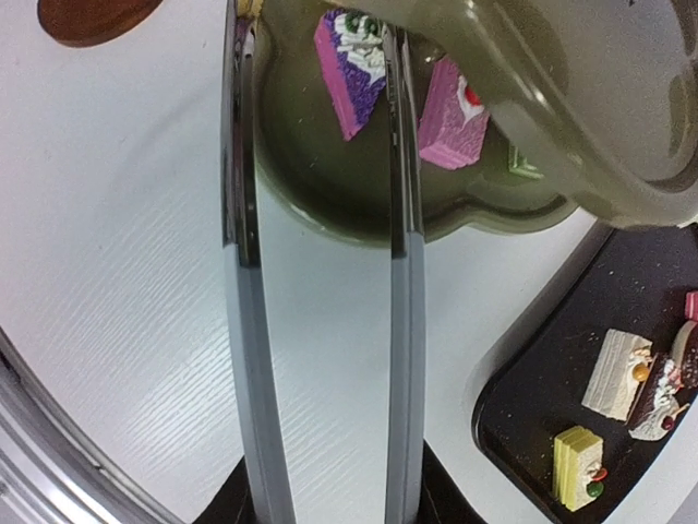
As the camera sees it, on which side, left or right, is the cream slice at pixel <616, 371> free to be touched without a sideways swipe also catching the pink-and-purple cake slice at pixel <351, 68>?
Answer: right
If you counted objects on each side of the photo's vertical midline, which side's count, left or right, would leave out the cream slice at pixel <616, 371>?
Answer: left
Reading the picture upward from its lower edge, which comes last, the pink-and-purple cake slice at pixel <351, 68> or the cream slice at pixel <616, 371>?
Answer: the pink-and-purple cake slice
